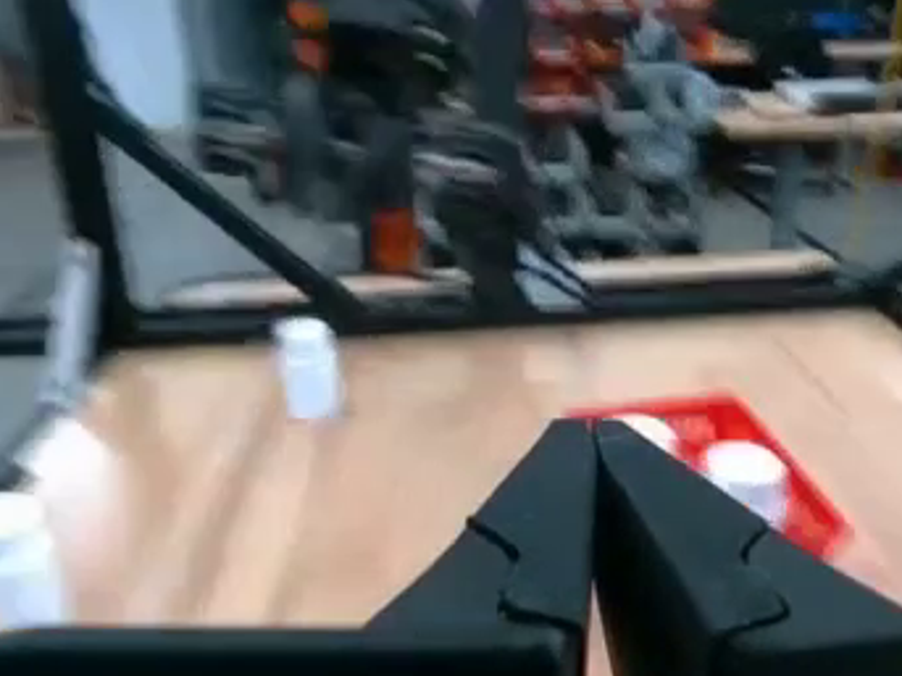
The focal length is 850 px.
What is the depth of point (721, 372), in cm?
69.3
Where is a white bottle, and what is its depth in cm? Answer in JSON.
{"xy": [306, 356], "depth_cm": 63.6}
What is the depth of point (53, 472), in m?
0.601
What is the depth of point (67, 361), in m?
0.720
